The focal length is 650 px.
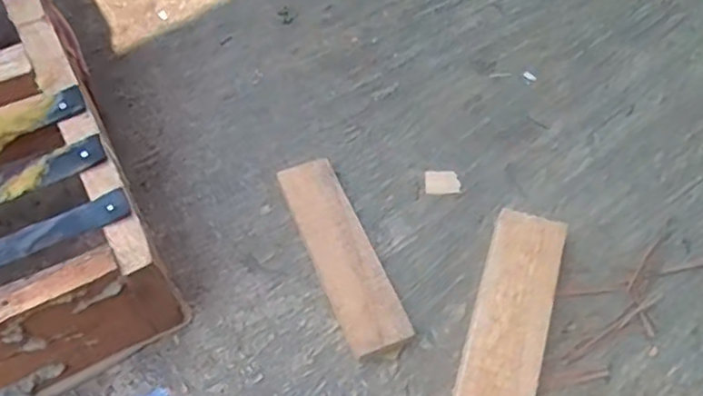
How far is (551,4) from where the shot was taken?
2.528 ft

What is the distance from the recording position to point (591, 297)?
0.596m

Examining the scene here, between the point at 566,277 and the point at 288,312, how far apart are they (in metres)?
0.261

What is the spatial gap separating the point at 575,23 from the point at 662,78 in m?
0.117

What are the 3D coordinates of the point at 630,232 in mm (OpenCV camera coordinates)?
(270, 33, 625)

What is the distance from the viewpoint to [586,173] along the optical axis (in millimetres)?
660

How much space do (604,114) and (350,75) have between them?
0.918 feet

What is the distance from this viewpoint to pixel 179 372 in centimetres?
56.3

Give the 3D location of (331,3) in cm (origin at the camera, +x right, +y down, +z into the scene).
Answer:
(-2.5, -23.4, 77.5)

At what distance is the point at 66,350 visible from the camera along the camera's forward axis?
0.520m

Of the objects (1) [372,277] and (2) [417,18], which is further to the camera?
(2) [417,18]

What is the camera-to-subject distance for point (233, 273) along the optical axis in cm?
60.9

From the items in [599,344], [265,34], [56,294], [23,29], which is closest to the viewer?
[56,294]

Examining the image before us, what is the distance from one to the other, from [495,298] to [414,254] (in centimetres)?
9.1

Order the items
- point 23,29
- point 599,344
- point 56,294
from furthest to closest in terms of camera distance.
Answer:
point 599,344
point 23,29
point 56,294

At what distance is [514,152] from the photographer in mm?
675

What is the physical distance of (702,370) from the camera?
1.843ft

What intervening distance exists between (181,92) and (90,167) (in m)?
0.238

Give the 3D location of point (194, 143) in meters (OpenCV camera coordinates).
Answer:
(-0.165, -0.058, 0.679)

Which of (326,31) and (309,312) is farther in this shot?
(326,31)

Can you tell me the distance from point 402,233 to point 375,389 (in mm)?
153

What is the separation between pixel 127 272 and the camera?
47.8 centimetres

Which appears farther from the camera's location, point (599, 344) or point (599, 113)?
point (599, 113)
